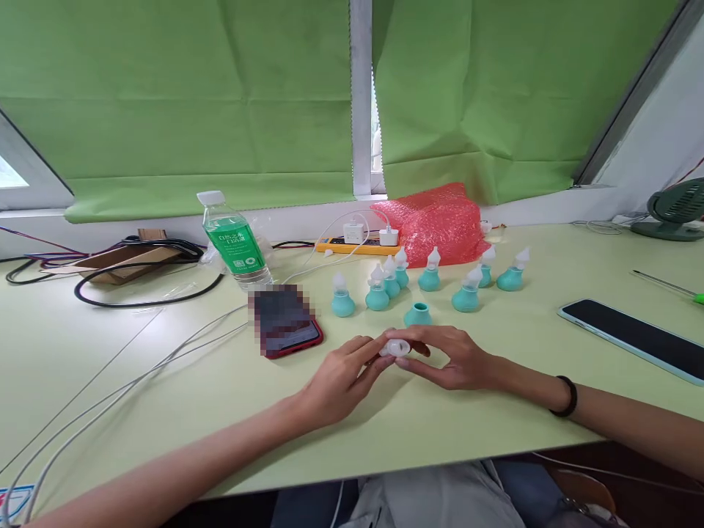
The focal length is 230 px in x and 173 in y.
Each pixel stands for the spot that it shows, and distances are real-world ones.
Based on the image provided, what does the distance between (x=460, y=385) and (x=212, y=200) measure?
41.7cm

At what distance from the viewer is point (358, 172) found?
62.7cm

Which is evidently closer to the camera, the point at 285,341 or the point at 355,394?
the point at 355,394

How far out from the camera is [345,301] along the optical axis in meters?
0.358

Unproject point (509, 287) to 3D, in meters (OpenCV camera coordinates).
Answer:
(0.277, 0.055, 0.404)

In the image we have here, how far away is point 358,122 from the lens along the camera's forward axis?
547 millimetres

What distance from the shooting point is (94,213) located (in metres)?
0.582

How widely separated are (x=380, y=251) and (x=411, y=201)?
18.2 centimetres

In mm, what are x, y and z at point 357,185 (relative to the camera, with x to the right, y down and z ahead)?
(16, -289, 647)

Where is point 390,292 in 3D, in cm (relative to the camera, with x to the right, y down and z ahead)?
(6.4, 6.1, 38.3)

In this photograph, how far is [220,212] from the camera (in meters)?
0.356

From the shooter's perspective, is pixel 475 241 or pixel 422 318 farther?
pixel 475 241

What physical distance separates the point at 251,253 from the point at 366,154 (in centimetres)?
45.5

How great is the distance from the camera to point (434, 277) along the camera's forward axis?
40.1 cm

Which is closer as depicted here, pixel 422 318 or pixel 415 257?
pixel 422 318

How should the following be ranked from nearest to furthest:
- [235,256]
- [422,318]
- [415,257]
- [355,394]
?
[355,394], [422,318], [235,256], [415,257]

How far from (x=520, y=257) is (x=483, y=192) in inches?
13.26

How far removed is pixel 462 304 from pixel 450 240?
0.684 feet

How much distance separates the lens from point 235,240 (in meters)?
0.356

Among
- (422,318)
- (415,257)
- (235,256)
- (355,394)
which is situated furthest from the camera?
(415,257)

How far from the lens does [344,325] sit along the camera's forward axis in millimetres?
343

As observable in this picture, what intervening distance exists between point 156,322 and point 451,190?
0.696 meters

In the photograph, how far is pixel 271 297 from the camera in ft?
1.458
